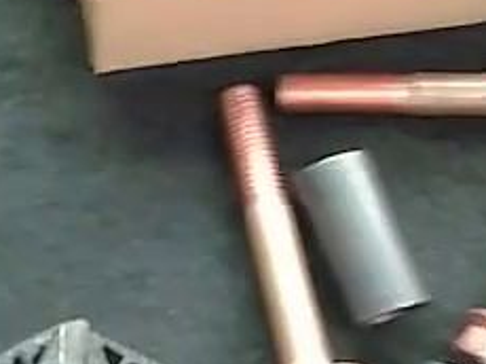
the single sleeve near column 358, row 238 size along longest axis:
4 centimetres
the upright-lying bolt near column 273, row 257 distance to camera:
20 centimetres
